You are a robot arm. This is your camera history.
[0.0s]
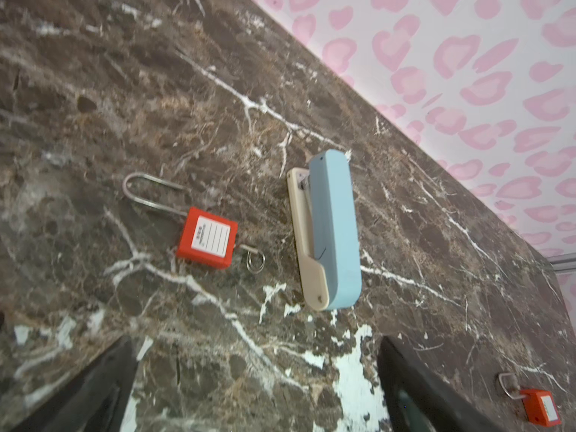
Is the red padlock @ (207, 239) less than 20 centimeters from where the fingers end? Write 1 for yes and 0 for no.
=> 1
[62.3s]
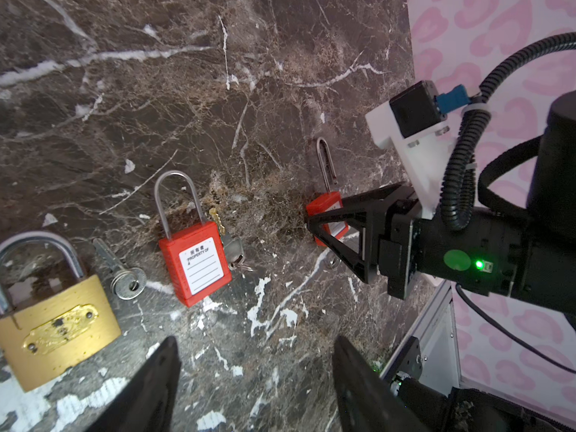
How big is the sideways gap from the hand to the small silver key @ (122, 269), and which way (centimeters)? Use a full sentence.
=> Laterally, the small silver key @ (122, 269) lies away from the gripper tips by 8.4 centimeters left.
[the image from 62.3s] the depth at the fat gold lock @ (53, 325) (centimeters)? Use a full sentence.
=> The distance between the lens and the fat gold lock @ (53, 325) is 13.0 centimeters.
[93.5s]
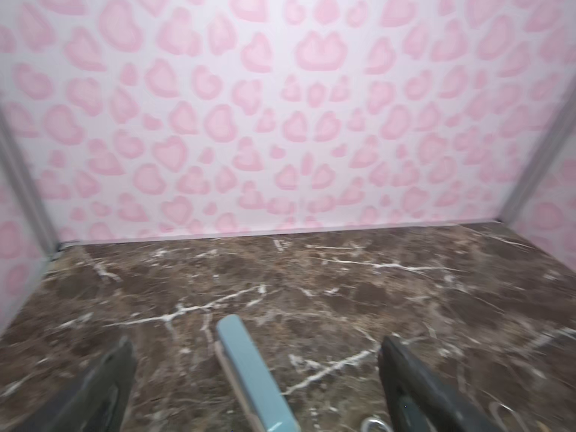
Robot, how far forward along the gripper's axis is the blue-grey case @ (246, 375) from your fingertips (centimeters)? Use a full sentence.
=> The approach-axis offset between the TCP and the blue-grey case @ (246, 375) is 12.7 centimeters.
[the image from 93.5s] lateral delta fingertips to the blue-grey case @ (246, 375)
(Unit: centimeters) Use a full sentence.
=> The arm's lateral step to align the jaws with the blue-grey case @ (246, 375) is 0.7 centimeters left.
